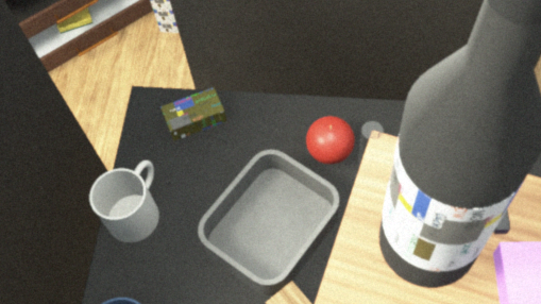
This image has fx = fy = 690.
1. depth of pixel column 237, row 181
about 1.083m
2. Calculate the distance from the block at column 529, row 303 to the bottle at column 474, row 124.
about 0.210m
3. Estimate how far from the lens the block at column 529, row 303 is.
about 0.478m
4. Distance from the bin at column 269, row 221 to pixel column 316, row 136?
about 0.154m
